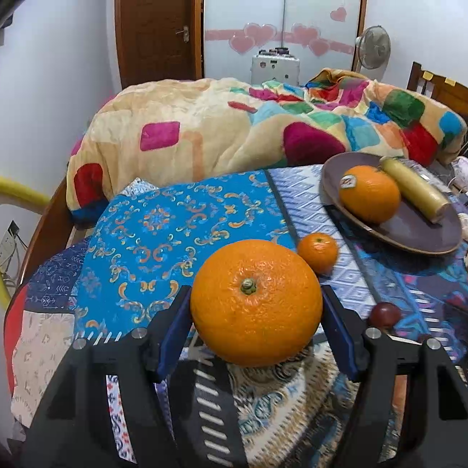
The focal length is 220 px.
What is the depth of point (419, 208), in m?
0.212
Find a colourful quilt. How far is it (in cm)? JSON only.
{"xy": [256, 126], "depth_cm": 42.4}
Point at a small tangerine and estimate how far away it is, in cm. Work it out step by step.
Pixel: (318, 252)
Edge pixels: (306, 235), (334, 266)
Apparent span = √((334 − 306)² + (266 − 235)²) = 42 px
True span ≈ 3.2 cm
Distance = focal length × true span / apparent span = 220 × 3.2 / 42 = 16.8 cm
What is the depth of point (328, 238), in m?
0.167
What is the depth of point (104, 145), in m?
0.418
